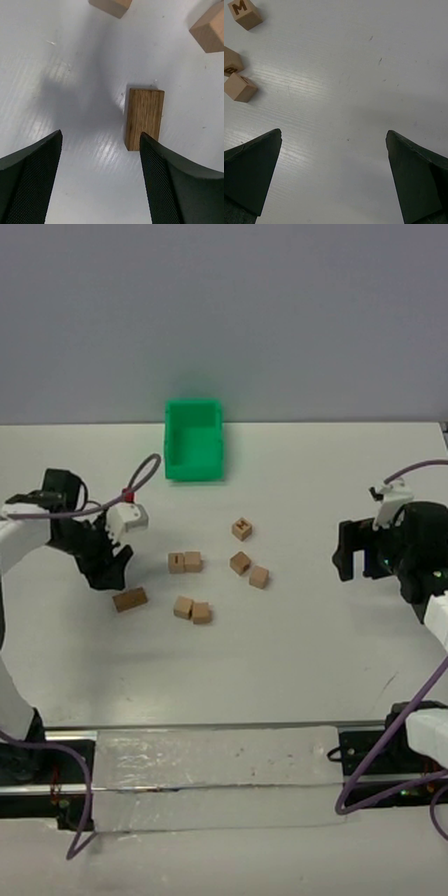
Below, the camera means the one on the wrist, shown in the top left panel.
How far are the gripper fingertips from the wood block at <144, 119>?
Roughly 46 mm.
